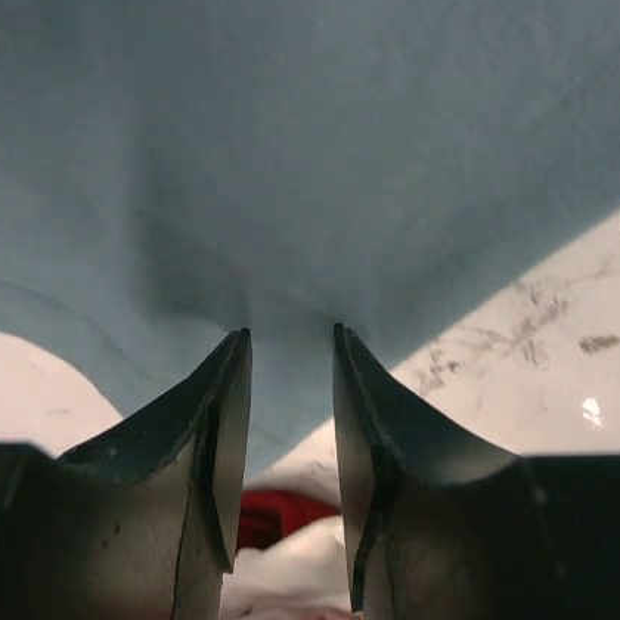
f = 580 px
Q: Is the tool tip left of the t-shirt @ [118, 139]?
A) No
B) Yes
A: A)
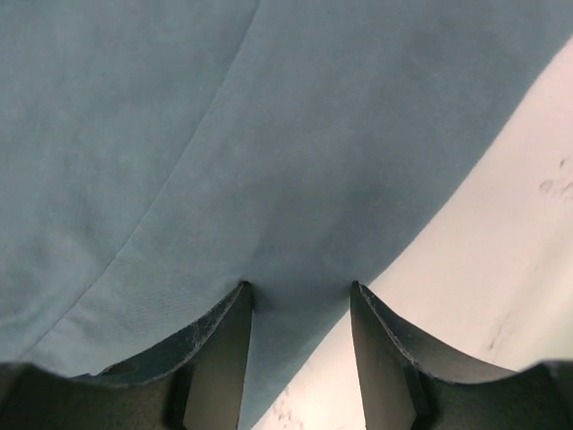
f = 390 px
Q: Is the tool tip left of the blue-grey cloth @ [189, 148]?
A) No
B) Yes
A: A)
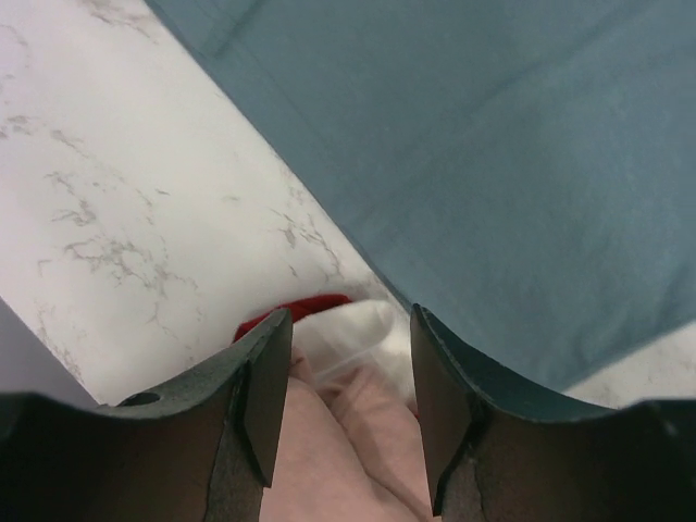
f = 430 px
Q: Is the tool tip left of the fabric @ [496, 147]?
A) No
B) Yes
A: B)
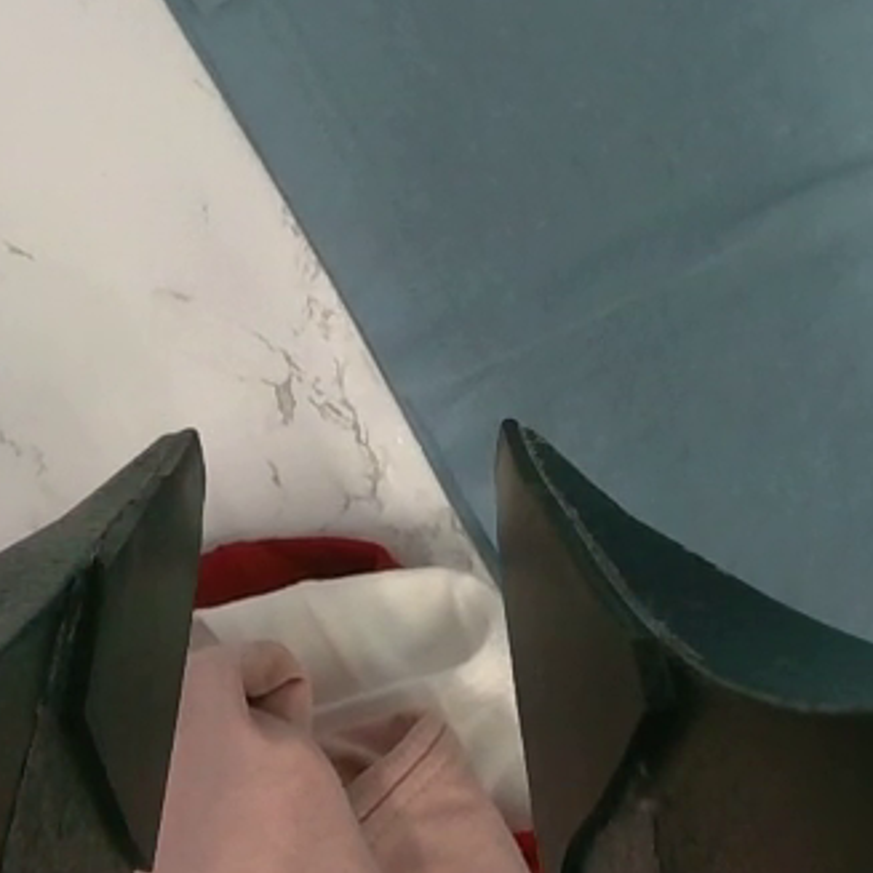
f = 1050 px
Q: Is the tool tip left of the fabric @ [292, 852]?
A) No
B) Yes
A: A)
